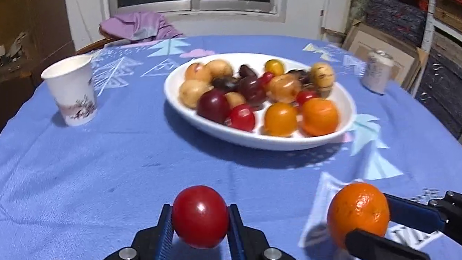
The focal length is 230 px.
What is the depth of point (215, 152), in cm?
23.3
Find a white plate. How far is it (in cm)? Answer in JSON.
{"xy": [297, 141], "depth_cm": 18.6}
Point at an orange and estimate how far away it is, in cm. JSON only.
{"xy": [319, 113], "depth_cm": 21.1}
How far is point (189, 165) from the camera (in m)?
0.219
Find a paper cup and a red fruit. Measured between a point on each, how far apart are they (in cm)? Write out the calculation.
Paper cup: pixel (68, 78), depth ≈ 22.9 cm
Red fruit: pixel (199, 211), depth ≈ 10.3 cm
Difference across the image ≈ 19.7 cm
Depth difference = 22.9 - 10.3 = 12.6 cm
Straight-line distance = sqrt(difference across the image^2 + depth difference^2) = sqrt(19.7^2 + 12.6^2) = 23.4 cm
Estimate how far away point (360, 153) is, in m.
0.224
